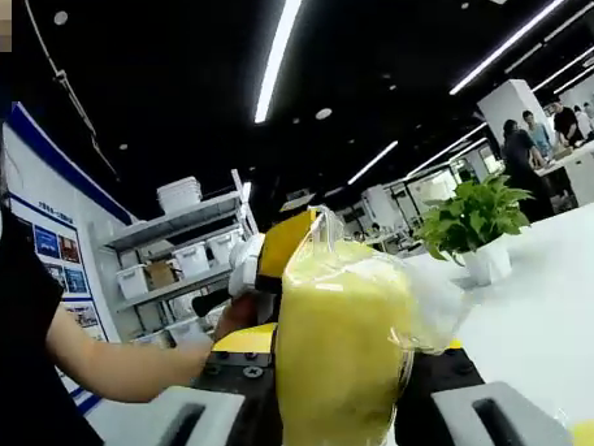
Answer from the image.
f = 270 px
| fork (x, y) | fork not visible |
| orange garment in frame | no |
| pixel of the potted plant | (478, 226) |
